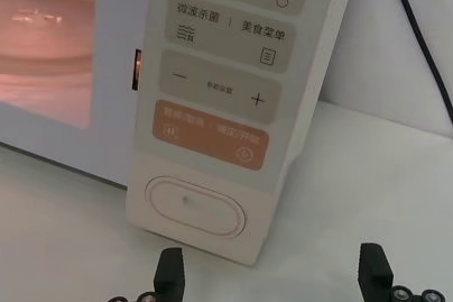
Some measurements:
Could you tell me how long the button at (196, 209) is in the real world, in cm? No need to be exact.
roughly 6 cm

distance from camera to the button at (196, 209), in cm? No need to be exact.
roughly 24 cm

